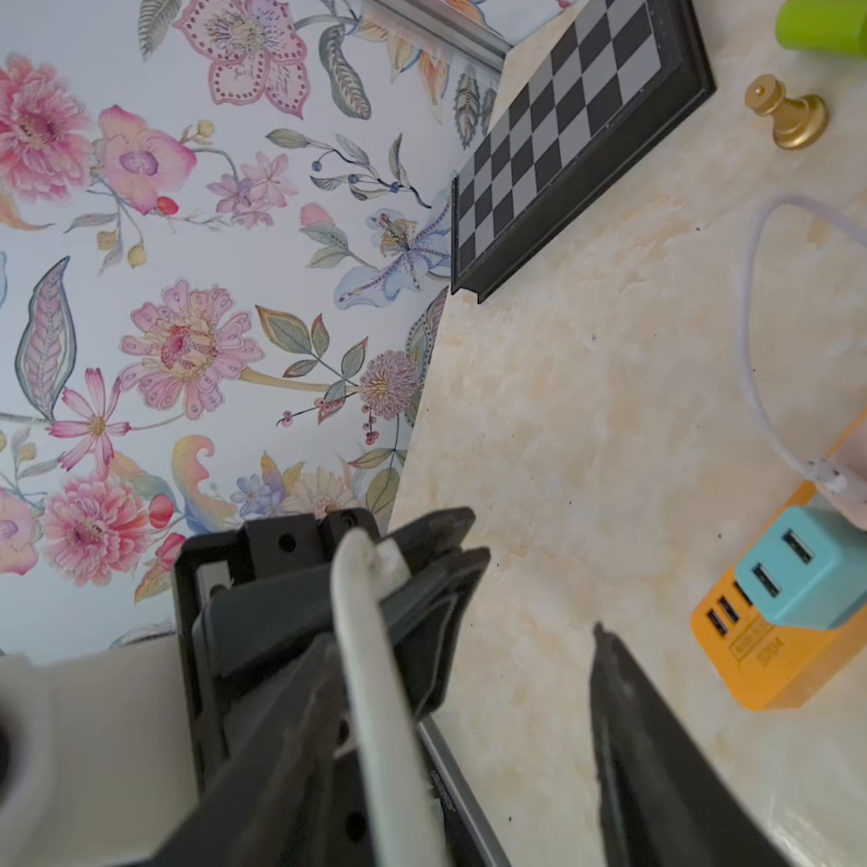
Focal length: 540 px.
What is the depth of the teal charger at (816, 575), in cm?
20.2
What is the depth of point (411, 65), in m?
0.721
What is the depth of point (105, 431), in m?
0.614
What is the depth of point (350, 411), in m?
0.743
